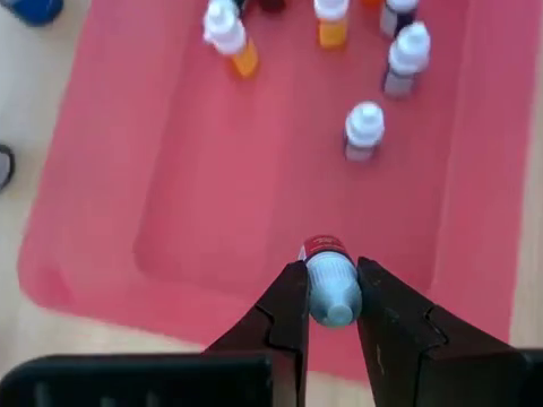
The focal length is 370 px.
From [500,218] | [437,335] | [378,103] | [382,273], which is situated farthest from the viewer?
[378,103]

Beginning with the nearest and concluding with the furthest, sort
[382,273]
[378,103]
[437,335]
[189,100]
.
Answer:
[437,335] → [382,273] → [378,103] → [189,100]

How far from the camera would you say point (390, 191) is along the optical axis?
193 millimetres

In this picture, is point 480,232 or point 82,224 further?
point 82,224

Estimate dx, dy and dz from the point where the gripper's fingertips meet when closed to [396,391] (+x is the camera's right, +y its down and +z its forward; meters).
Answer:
(0.007, 0.016, -0.040)

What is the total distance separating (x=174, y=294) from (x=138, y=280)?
2.3 centimetres

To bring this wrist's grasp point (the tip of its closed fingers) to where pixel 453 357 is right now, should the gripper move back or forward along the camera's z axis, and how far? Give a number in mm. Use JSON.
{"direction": "back", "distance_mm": 58}

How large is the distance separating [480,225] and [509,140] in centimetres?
4.9

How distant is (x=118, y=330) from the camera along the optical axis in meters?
0.205

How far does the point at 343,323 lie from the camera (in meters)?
0.087

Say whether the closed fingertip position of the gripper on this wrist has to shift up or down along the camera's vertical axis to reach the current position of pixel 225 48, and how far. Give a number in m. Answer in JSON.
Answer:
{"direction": "up", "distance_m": 0.099}

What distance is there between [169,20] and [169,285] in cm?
16.4

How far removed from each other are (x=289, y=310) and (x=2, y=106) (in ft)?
0.854

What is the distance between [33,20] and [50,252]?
0.147m

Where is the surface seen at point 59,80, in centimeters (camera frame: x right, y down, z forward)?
(-13.5, -7.8, 24.2)

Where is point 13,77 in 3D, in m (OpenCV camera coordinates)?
(-0.168, -0.082, 0.248)

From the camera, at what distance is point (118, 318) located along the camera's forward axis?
0.206 meters

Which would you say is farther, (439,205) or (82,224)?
(82,224)

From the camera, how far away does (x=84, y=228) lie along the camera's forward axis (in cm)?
22.0

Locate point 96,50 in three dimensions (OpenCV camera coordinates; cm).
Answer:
(-11.1, -9.8, 24.1)

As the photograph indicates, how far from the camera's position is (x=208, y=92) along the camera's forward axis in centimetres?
22.2

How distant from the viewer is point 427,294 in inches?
7.10

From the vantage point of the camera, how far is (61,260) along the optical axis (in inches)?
8.59

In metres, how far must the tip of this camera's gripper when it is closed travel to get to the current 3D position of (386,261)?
0.090

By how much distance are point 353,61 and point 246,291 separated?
143mm

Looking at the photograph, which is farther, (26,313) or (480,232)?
(26,313)

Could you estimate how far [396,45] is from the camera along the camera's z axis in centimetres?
16.7
